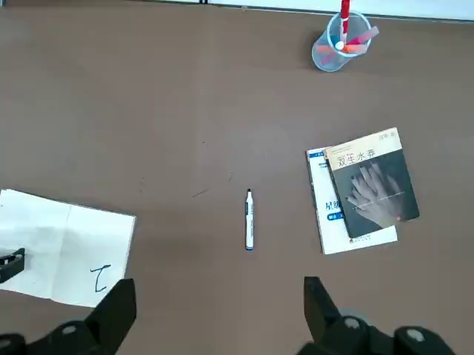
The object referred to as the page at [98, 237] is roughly 21 centimetres long.
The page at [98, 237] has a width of 14 centimetres.
